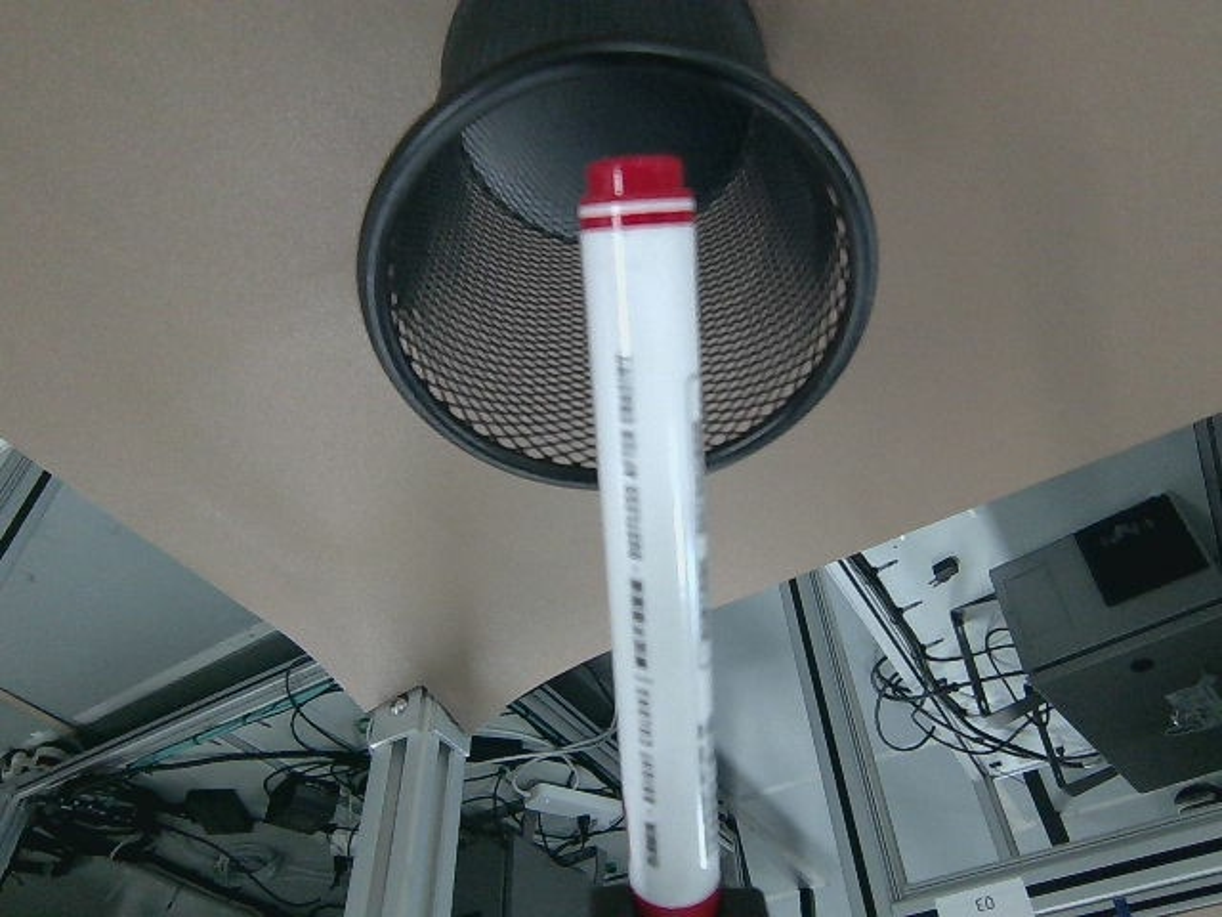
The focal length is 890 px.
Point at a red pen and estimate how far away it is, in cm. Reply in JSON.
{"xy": [650, 514], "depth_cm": 10.9}
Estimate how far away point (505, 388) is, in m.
0.196
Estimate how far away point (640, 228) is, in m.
0.098
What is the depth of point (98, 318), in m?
0.277
